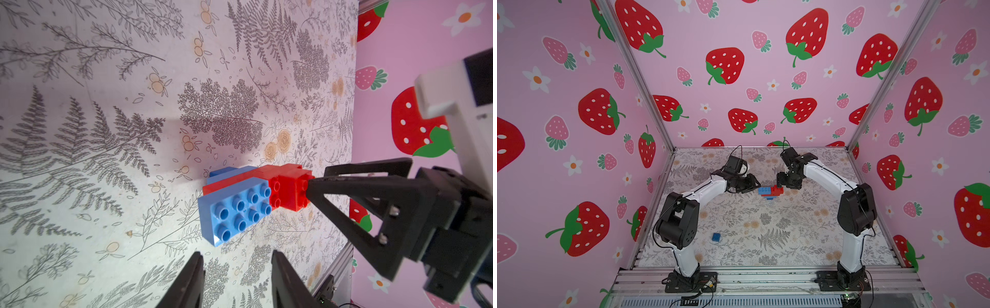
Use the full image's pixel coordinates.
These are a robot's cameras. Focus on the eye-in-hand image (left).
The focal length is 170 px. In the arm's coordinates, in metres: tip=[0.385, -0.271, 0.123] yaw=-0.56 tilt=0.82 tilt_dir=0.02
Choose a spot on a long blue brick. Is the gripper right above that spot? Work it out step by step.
Long blue brick: pixel (237, 213)
Going straight down, the gripper lands at: (205, 233)
Error right in the picture: about 0.025 m
Error up in the picture: about 0.009 m
Picture right, in the arm's axes = (cos(yaw), sin(yaw)) = (cos(-0.56), sin(-0.56)) = (0.847, -0.531)
Picture up, in the arm's axes = (-sin(yaw), cos(yaw)) = (0.531, 0.847)
Move = error right * picture right + error up * picture up = 0.025 * (0.847, -0.531) + 0.009 * (0.531, 0.847) = (0.026, -0.006) m
New position = tip + move = (0.385, -0.271) + (0.026, -0.006) = (0.411, -0.277) m
Length of the move = sqrt(0.026^2 + (-0.006)^2) = 0.027 m
Lined up (within 0.02 m)? 0.027 >= 0.02, so no
